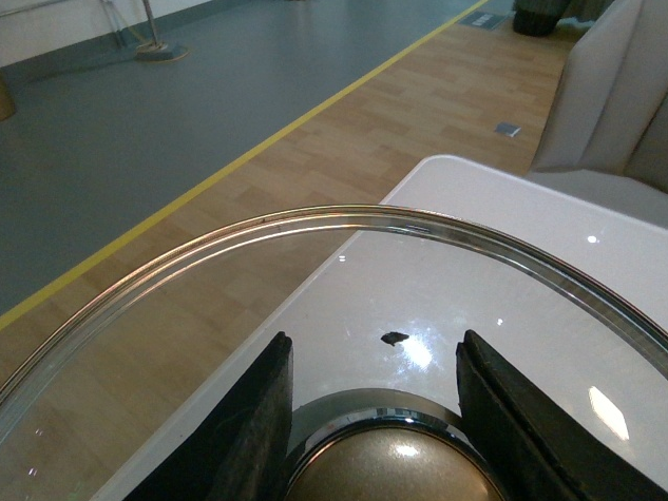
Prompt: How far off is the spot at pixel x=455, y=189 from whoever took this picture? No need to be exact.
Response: Approx. 62 cm

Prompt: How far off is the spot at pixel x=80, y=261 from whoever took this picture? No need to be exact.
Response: Approx. 150 cm

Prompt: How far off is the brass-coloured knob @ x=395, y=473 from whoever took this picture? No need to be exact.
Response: Approx. 7 cm

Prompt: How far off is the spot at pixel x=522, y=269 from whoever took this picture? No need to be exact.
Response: Approx. 16 cm

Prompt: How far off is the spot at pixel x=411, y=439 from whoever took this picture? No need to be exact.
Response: Approx. 7 cm

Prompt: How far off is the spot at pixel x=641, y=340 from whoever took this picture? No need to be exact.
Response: Approx. 14 cm

